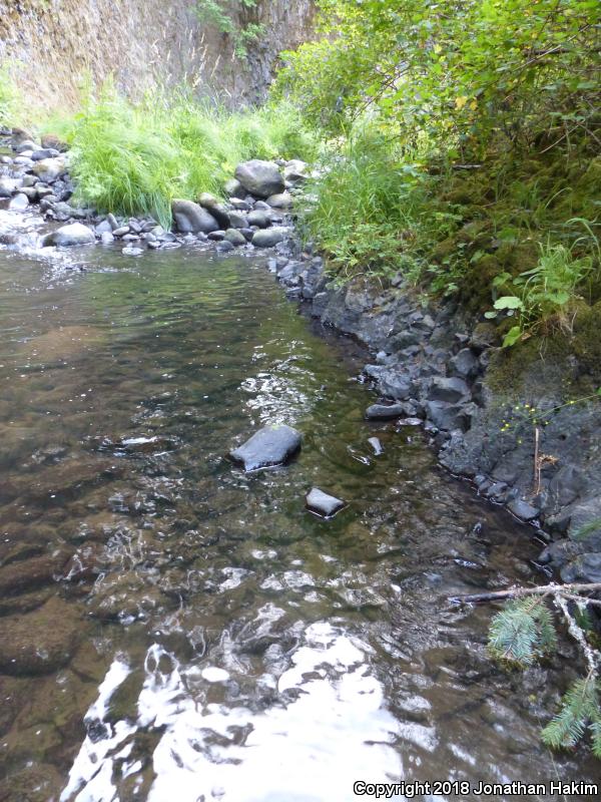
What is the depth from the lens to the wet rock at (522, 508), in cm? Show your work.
Edge pixels: (510, 501), (534, 519)
True size across the line of sight: about 12.8 cm
Size in pixels = sqrt((534 - 510)^2 + (519 - 501)^2) = 30 px
Focal length: about 530 px
Distance = focal length * true size / size in pixels = 530 * 12.8 / 30 = 226.1 cm
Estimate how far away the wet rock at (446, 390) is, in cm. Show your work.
Edge pixels: (429, 385), (470, 393)
True size across the line of sight: about 23.0 cm
Size in pixels = sqrt((470 - 429)^2 + (393 - 385)^2) = 42 px
Distance = focal length * true size / size in pixels = 530 * 23.0 / 42 = 290.2 cm
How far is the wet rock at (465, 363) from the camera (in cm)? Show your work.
Edge pixels: (448, 365), (479, 365)
True size across the line of sight: about 17.1 cm
Size in pixels = 479 - 448 = 31 px
Distance = focal length * true size / size in pixels = 530 * 17.1 / 31 = 292.4 cm
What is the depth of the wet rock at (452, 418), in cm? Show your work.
Edge pixels: (423, 408), (473, 413)
True size across the line of sight: about 26.8 cm
Size in pixels = sqrt((473 - 423)^2 + (413 - 408)^2) = 50 px
Distance = focal length * true size / size in pixels = 530 * 26.8 / 50 = 284.1 cm
